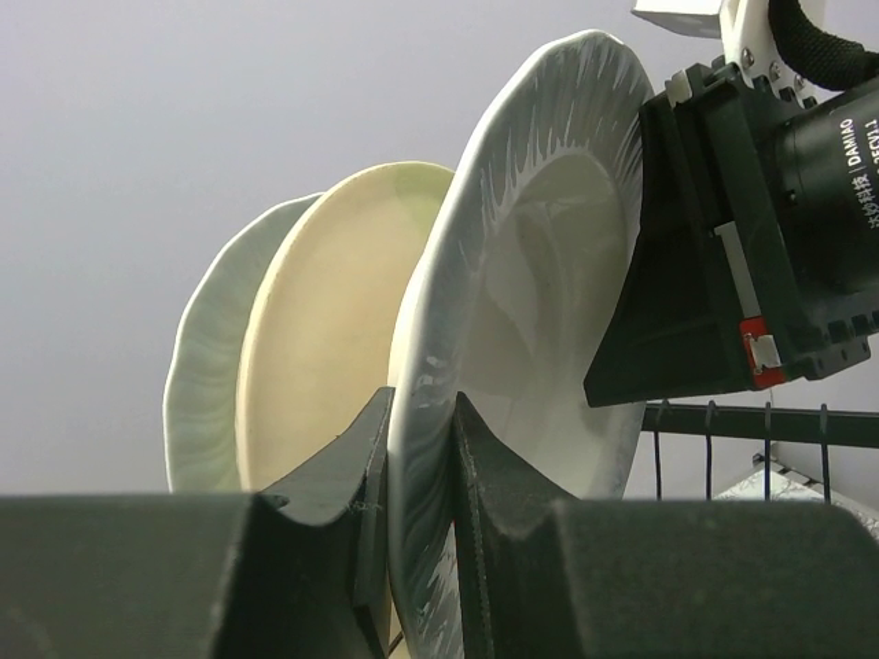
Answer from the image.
The gap between the jaw tips and the pale scalloped plate located at <206, 371> is about 9.1 centimeters.
For the fingertips to be even with the cream-green plate located at <330, 316>, the arm must advance 4.0 centimeters.
The horizontal offset in the image from the tool tip to the cream-green plate located at <330, 316> is 3.2 centimeters to the left.
